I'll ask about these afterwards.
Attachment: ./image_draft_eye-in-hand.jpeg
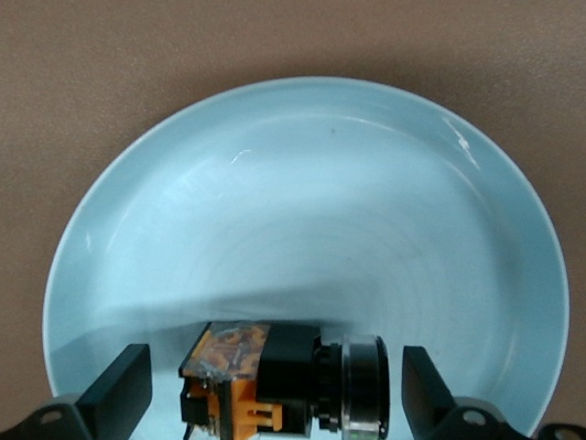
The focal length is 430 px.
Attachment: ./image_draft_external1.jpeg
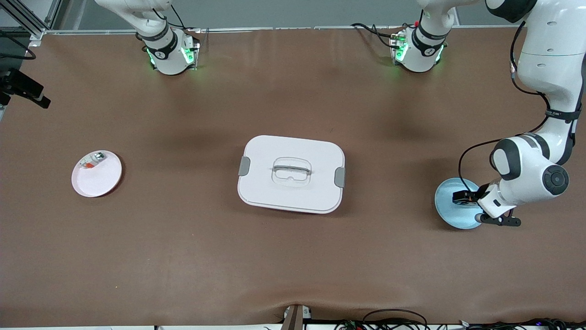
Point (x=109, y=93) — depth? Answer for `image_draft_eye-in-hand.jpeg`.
I'd say 147mm.
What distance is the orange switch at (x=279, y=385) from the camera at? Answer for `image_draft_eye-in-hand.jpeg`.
About 135mm.
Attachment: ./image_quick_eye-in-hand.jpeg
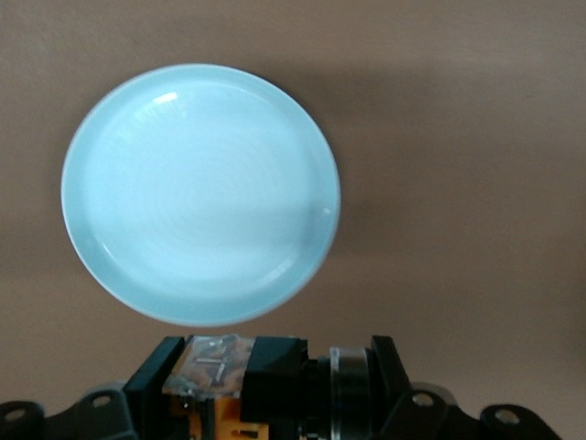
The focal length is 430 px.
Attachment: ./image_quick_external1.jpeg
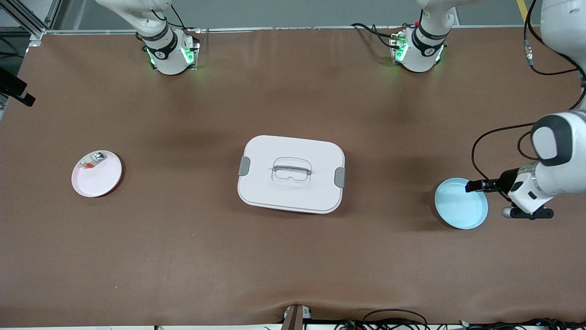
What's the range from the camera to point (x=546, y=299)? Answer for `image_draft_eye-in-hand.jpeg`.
Approximately 154mm.
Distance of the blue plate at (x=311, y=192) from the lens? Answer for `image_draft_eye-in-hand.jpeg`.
Approximately 153mm.
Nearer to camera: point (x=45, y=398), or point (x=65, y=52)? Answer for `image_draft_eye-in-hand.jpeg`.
Point (x=65, y=52) sits closer.
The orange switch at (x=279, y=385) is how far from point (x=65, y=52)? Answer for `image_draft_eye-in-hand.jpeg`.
Roughly 131mm in a straight line.
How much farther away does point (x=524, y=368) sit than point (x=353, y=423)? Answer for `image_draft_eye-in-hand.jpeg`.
Just about 29mm.
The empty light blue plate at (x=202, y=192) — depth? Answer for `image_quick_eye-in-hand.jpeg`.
Roughly 304mm.
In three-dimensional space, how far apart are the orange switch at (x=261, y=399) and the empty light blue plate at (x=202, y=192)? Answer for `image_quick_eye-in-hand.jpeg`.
200mm or so.
